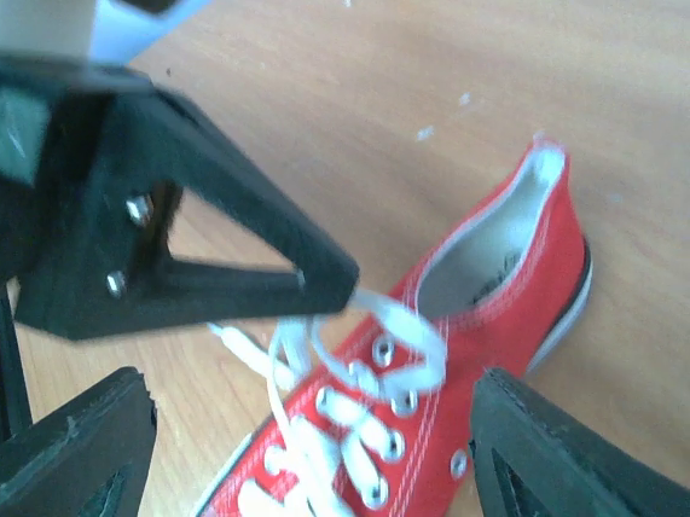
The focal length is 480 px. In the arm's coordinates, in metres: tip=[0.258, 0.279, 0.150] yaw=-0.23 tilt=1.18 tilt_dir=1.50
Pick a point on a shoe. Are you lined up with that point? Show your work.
Shoe: pixel (366, 439)
Where the gripper would land if it went straight down: (405, 488)
Offset right in the picture ~ -0.011 m
Offset up in the picture ~ 0.015 m
Picture right, in the arm's axes = (cos(yaw), sin(yaw)) = (cos(-0.23), sin(-0.23)) = (0.974, -0.228)
Picture up, in the arm's axes = (-sin(yaw), cos(yaw)) = (0.228, 0.974)
Move = offset right * picture right + offset up * picture up = -0.011 * (0.974, -0.228) + 0.015 * (0.228, 0.974) = (-0.007, 0.017) m
New position = tip + move = (0.258, 0.279) + (-0.007, 0.017) = (0.251, 0.296) m
Distance to move = sqrt((-0.007)**2 + 0.017**2) = 0.018 m
Lined up (within 0.02 m)? 0.018 < 0.02, so yes
